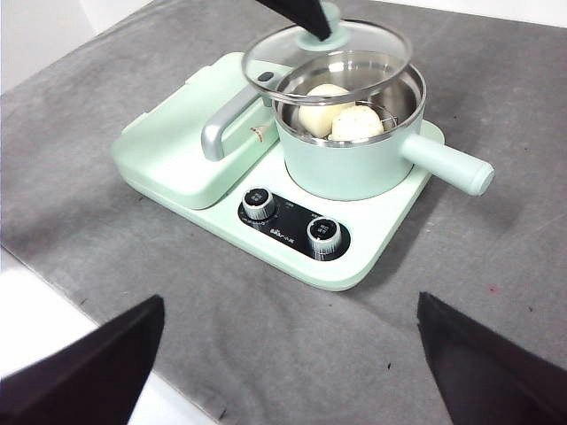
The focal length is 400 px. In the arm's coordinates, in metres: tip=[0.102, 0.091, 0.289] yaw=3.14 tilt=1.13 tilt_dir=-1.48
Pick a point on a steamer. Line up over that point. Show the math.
Steamer: at (345, 164)
Where the gripper would land: below the picture
Error right in the picture: about 0.027 m
Error up in the picture: about 0.233 m
Picture right, in the arm's axes = (cos(yaw), sin(yaw)) = (cos(3.14), sin(3.14)) = (-1.000, 0.002)
Picture up, in the arm's axes = (-sin(yaw), cos(yaw)) = (-0.002, -1.000)
Move = error right * picture right + error up * picture up = 0.027 * (-1.000, 0.002) + 0.233 * (-0.002, -1.000) = (-0.027, -0.233) m
Target = tip + move = (0.102, 0.091) + (-0.027, -0.233) = (0.075, -0.142) m
Length of the move = sqrt((-0.027)^2 + (-0.233)^2) = 0.235 m
Lined up already (within 0.02 m)? 0.235 >= 0.02, so no
